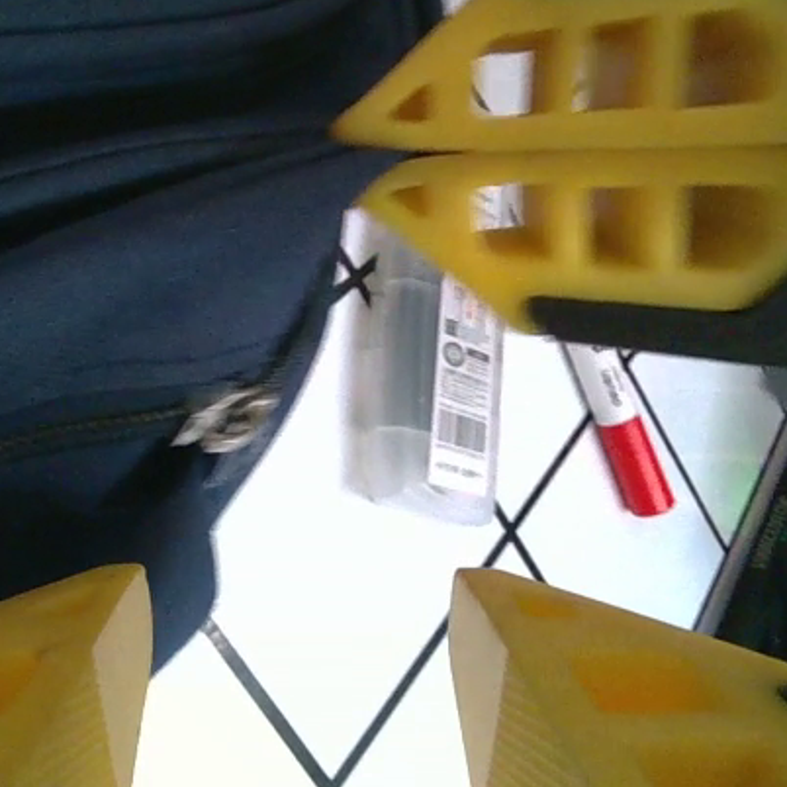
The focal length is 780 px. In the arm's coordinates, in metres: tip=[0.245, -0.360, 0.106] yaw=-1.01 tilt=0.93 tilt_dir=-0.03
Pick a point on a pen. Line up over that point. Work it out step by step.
Pen: pixel (596, 367)
Where the gripper would land: (36, 575)
Error right in the image: about 0.196 m
Error up in the image: about 0.068 m
Image right, in the arm's axes = (cos(yaw), sin(yaw)) = (cos(-1.01), sin(-1.01)) = (0.532, -0.847)
Image up, in the arm's axes = (-sin(yaw), cos(yaw)) = (0.847, 0.532)
Move = error right * image right + error up * image up = 0.196 * (0.532, -0.847) + 0.068 * (0.847, 0.532) = (0.162, -0.130) m
New position = tip + move = (0.245, -0.360) + (0.162, -0.130) = (0.407, -0.490) m
Length of the move = sqrt(0.162^2 + (-0.130)^2) = 0.208 m
Already lined up (within 0.02 m)? 0.208 >= 0.02, so no
